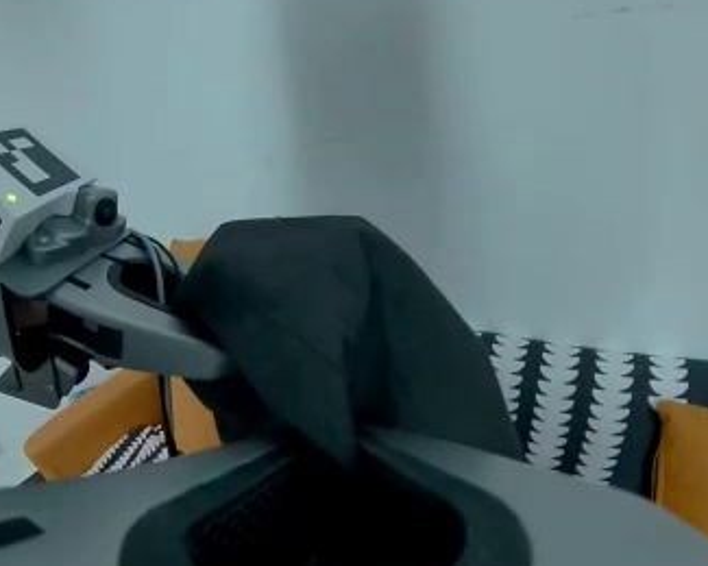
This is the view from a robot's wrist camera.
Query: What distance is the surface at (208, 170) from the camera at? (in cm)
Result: 63.2 centimeters
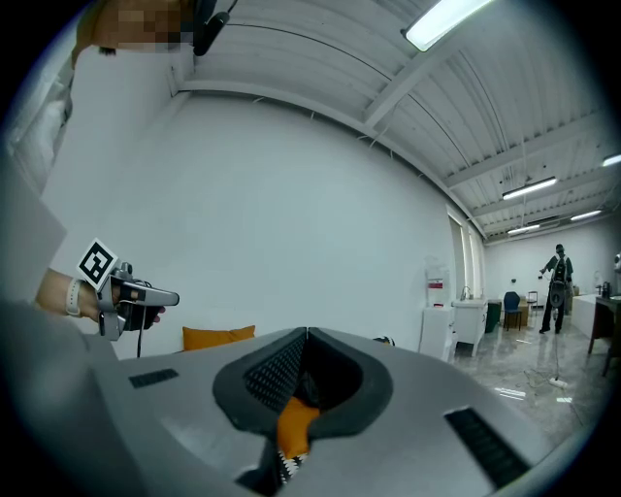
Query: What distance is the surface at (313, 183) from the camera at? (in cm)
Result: 105.6 centimeters
